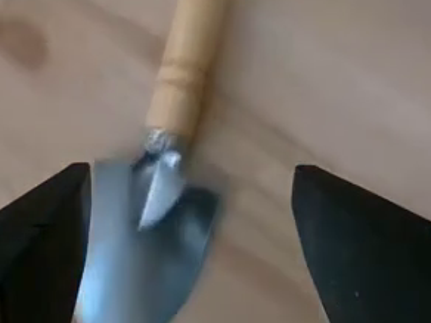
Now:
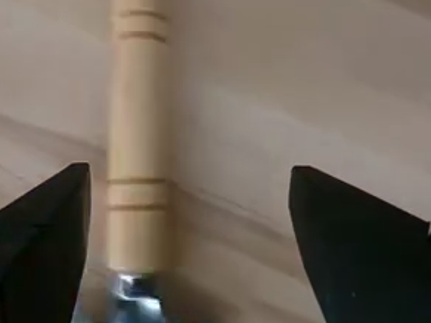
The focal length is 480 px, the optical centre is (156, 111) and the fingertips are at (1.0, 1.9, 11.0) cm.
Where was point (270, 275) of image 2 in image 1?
[272, 165]
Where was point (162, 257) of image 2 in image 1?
[188, 127]
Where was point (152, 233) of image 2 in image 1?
[185, 109]
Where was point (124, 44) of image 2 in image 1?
out of view
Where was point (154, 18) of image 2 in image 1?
out of view
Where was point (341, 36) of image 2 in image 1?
out of view
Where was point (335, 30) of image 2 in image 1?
out of view
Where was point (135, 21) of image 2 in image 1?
out of view
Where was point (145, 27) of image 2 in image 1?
out of view
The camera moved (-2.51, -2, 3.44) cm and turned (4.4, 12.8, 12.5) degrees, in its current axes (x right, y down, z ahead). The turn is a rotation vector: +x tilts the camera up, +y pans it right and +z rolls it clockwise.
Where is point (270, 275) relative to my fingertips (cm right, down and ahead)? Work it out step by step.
In image 1: (272, 165)
Lens distortion: small
Without the rotation = (272, 165) rotated by (-4.4, -12.8, -12.5) degrees = (177, 186)
Parallax in x = 177 - 270 = -93 px
Pixels from centre = 177 - 156 = 21 px
Depth = (focal length · move right - pixels from centre · move ahead) / parallax = (480 · (-2.51) - 21 · 3.44) / (-93) = (-1204.8 - 72.24) / (-93) = -1277.04 / (-93) = 13.7 cm
Right of the camera = (x - centre x) · depth / focal length = (270 - 156) · 13.7 / 480 = 3.3 cm
Down from the camera = (y - centre y) · depth / focal length = (275 - 111) · 13.7 / 480 = 4.7 cm
Offset = (right, down, depth) - fingertips = (3.3, 4.7, 13.7) - (1.0, 1.9, 11.0) = (2.3, 2.8, 2.7) cm
Between the fingers? no
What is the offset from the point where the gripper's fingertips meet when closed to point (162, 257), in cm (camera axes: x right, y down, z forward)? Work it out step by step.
In image 1: (188, 127)
Lens distortion: small
Without the rotation = (188, 127) rotated by (-4.4, -12.8, -12.5) degrees = (88, 169)
Parallax in y = 169 - 257 = -88 px
Pixels from centre = 169 - 111 = 58 px
Depth = (focal length · move down - pixels from centre · move ahead) / parallax = (480 · (-2) - 58 · 3.44) / (-88) = (-960 - 199.52) / (-88) = -1159.52 / (-88) = 13.2 cm
Right of the camera = (x - centre x) · depth / focal length = (162 - 156) · 13.2 / 480 = 0.2 cm
Down from the camera = (y - centre y) · depth / focal length = (257 - 111) · 13.2 / 480 = 4.0 cm
Offset = (right, down, depth) - fingertips = (0.2, 4.0, 13.2) - (1.0, 1.9, 11.0) = (-0.8, 2.1, 2.2) cm
Between the fingers? no
